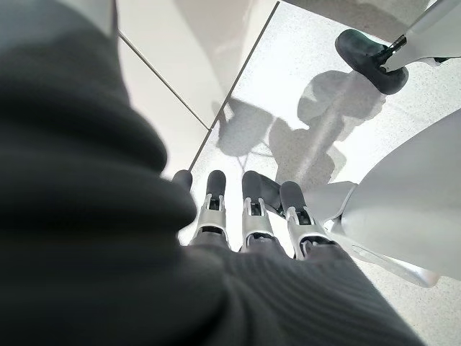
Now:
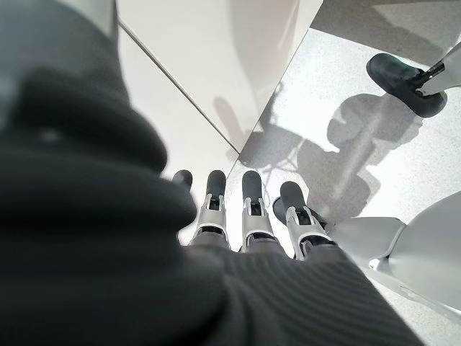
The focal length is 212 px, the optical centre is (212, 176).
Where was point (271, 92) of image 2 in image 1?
[238, 66]
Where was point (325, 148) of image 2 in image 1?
[294, 126]
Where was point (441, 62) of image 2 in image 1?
[404, 36]
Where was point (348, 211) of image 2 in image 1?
[314, 186]
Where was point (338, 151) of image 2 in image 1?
[306, 127]
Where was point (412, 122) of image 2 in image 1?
[375, 99]
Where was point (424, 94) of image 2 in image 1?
[387, 70]
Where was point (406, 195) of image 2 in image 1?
[367, 169]
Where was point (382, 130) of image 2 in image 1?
[347, 107]
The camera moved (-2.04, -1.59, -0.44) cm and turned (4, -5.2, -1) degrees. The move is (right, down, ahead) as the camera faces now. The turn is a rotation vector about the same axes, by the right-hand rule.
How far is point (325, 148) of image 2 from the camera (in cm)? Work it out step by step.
In image 1: (294, 126)
Lens distortion: small
Corrected for the turn = (294, 126) rotated by (-4, 5.2, 1) degrees = (316, 141)
Parallax in x = 316 - 325 = -9 px, too small to triangulate
Estimated depth ~ 45.8 cm
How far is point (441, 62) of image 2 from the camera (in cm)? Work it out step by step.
In image 1: (404, 36)
Lens distortion: too large to triangulate
Estimated depth ~ 31.5 cm
